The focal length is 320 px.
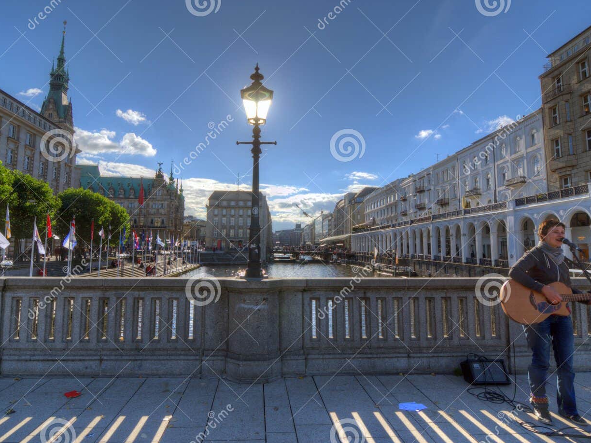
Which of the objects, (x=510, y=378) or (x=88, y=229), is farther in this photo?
(x=88, y=229)

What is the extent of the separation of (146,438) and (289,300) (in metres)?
2.68

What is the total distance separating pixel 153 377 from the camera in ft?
15.7

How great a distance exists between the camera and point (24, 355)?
466cm

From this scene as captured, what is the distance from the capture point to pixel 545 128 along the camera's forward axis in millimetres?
35284

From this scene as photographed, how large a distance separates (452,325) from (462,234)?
136 ft

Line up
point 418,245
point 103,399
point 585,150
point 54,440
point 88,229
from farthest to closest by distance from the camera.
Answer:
1. point 418,245
2. point 88,229
3. point 585,150
4. point 103,399
5. point 54,440

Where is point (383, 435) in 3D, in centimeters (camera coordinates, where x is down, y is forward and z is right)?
(226, 340, 91)

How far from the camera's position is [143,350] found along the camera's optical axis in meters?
4.86

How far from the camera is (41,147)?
52.4 m

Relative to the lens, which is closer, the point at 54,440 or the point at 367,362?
the point at 54,440

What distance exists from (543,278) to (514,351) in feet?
6.13

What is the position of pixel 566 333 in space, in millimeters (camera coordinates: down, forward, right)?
(1348, 4021, 3207)

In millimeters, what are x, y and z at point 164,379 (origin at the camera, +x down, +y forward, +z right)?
(2425, 4755, -2022)

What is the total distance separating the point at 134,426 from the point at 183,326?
1.70m

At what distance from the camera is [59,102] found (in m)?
71.5

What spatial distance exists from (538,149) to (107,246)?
5497 cm

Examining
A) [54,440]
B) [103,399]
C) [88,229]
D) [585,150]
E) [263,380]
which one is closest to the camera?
[54,440]

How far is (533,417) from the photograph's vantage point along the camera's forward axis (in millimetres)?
3905

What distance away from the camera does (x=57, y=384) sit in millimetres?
4407

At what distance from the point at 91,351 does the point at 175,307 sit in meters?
1.40

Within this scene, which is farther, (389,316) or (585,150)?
(585,150)

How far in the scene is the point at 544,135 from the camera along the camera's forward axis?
35425 millimetres
